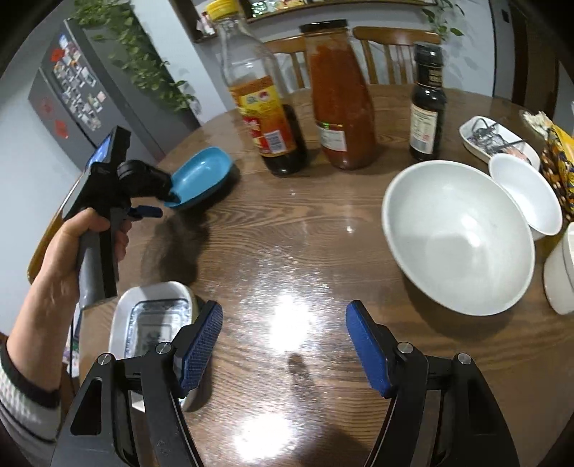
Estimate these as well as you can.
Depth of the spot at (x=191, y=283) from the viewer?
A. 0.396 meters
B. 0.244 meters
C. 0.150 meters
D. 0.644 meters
B. 0.244 meters
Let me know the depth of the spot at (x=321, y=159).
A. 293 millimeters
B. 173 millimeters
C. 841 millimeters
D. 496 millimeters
A. 293 millimeters
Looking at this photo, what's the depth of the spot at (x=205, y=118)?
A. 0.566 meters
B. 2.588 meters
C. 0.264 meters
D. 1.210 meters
D. 1.210 meters
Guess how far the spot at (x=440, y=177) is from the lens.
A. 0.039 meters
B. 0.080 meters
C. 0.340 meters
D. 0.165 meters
D. 0.165 meters
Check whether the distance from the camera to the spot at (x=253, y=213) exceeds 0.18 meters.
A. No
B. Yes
B. Yes
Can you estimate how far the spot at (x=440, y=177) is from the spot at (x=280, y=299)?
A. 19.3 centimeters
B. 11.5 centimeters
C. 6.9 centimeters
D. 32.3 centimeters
A. 19.3 centimeters
